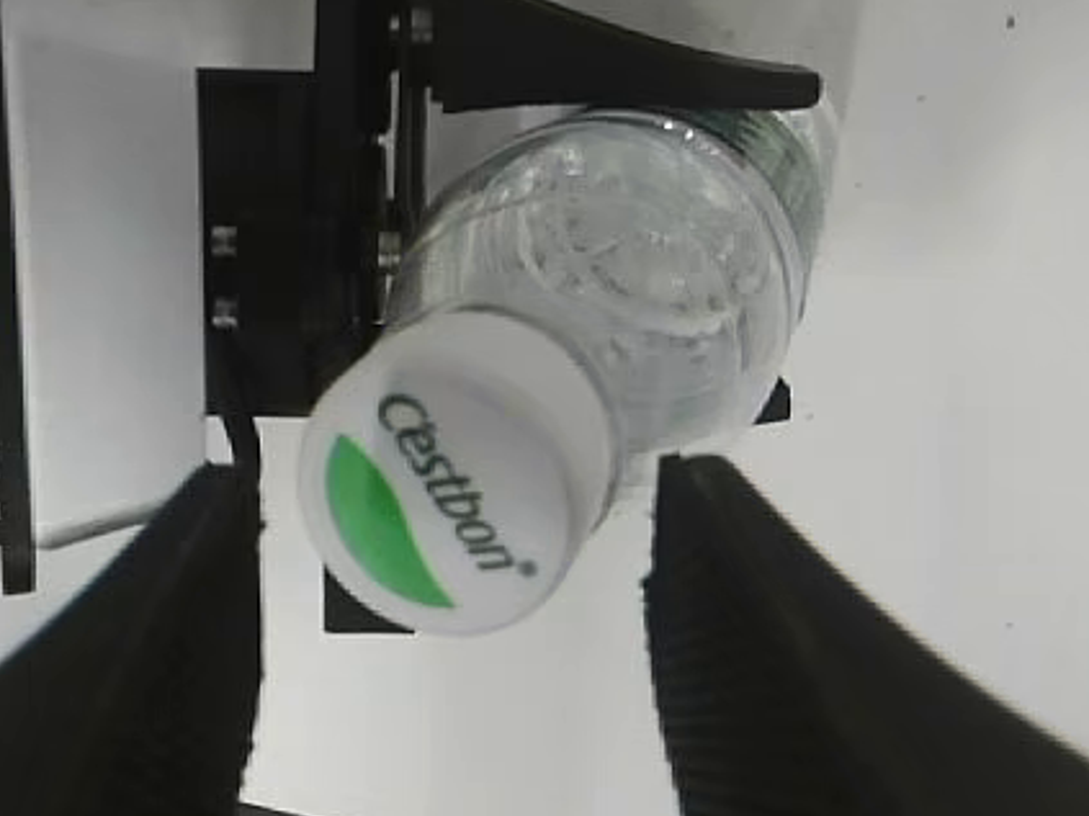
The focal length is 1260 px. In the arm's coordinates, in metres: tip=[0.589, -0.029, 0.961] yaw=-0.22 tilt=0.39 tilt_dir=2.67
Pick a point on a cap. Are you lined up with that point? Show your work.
Cap: pixel (456, 469)
Where the gripper would land: (470, 533)
Error right in the image ≈ -0.002 m
Error up in the image ≈ 0.007 m
Image right, in the arm's axes = (cos(yaw), sin(yaw)) = (cos(-0.22), sin(-0.22)) = (0.976, -0.218)
Image up, in the arm's axes = (-sin(yaw), cos(yaw)) = (0.218, 0.976)
Move = error right × image right + error up × image up = -0.002 × (0.976, -0.218) + 0.007 × (0.218, 0.976) = (0.000, 0.007) m
Goal = tip + move = (0.589, -0.029) + (0.000, 0.007) = (0.589, -0.022) m
Length of the move = √(0.000² + 0.007²) = 0.007 m
Lined up (within 0.02 m)? 0.007 < 0.02, so yes
